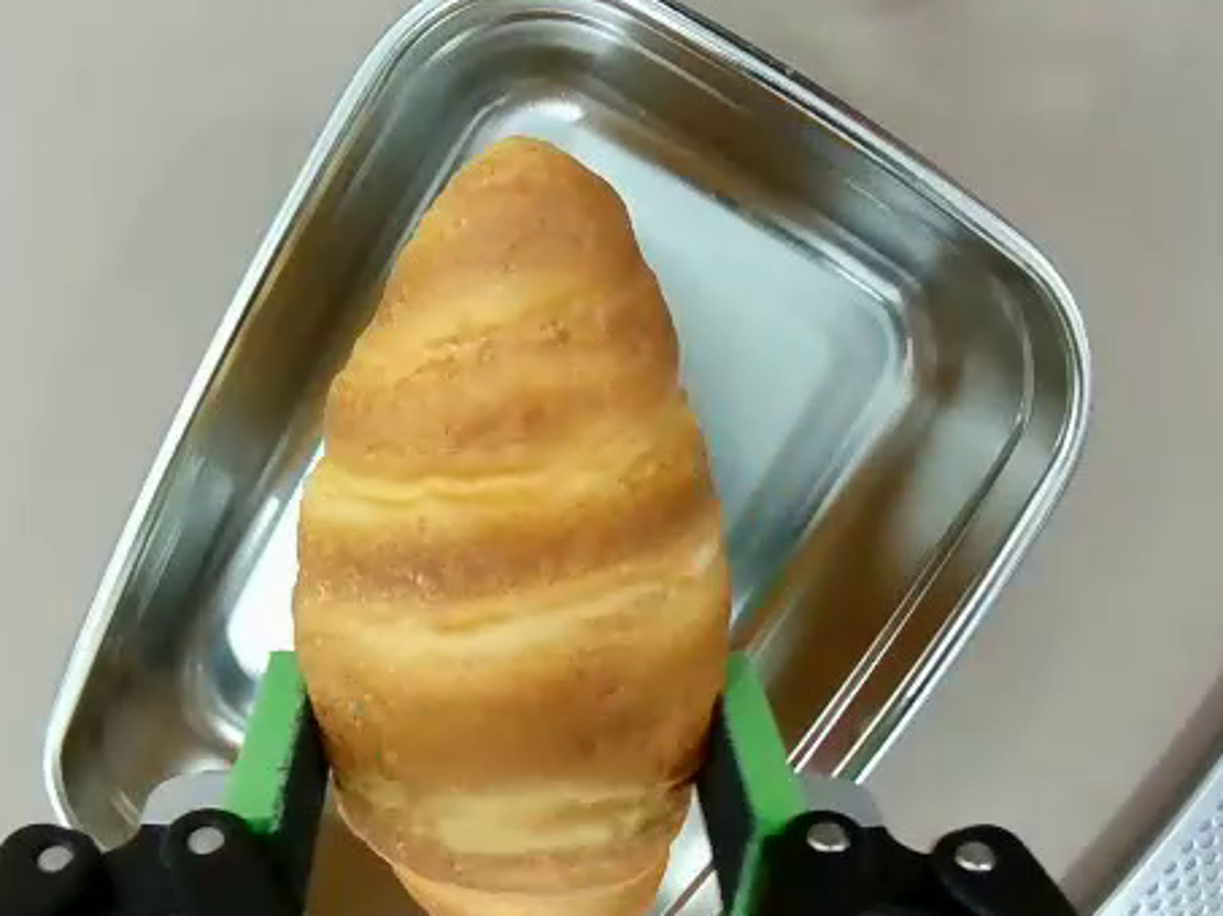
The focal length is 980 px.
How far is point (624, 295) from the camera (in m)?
0.116
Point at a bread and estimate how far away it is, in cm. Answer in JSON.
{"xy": [511, 606], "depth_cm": 11.1}
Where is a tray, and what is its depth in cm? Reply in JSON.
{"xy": [884, 349], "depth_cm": 18.8}
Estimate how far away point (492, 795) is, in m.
0.115
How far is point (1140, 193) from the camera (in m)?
0.181
